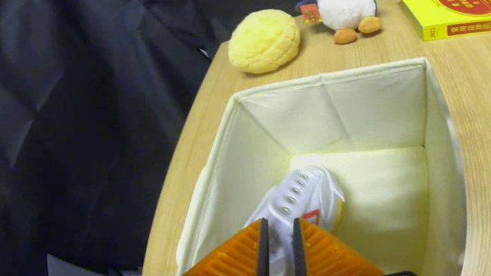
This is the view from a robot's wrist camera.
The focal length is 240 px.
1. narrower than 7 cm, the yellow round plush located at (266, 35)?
No.
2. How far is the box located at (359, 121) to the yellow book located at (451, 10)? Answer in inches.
Approximately 13.9 in.
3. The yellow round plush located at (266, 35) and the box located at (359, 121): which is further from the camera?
The yellow round plush.
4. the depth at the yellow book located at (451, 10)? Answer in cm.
Approximately 32.1 cm.
